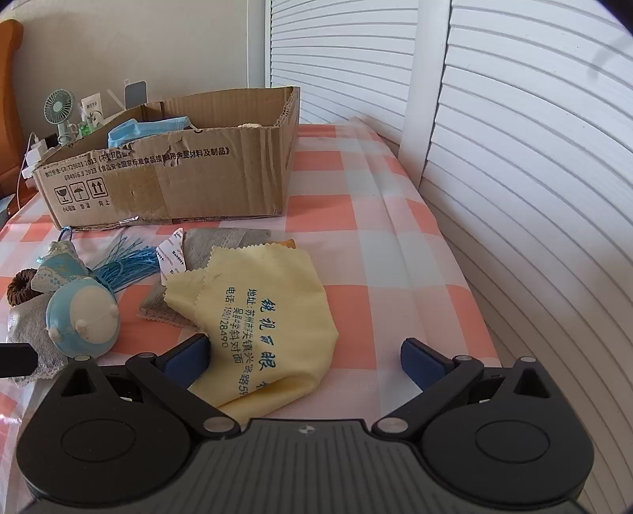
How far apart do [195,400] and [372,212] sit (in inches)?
8.51

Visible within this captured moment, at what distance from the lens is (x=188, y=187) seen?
0.698 feet

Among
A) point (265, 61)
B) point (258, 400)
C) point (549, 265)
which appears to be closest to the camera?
point (258, 400)

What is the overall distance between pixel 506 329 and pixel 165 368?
331 mm

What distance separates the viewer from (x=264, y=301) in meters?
0.145

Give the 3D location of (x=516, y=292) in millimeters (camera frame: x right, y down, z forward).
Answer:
(220, 22, 252)

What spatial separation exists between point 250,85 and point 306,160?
0.791 meters

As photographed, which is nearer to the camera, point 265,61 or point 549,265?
point 549,265

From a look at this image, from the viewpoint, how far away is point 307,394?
0.133 m

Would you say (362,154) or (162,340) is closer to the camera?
(162,340)

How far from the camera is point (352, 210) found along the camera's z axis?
0.246 meters

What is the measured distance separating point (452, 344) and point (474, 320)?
0.089 ft

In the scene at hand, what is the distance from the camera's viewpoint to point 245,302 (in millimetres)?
147

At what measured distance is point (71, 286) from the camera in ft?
0.405

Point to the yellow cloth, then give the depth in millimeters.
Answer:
(269, 316), 142 millimeters

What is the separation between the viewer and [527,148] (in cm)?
19.5

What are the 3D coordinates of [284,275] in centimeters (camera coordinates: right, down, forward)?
(-1.2, 0.2, 15.8)

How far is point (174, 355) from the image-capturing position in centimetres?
9.7
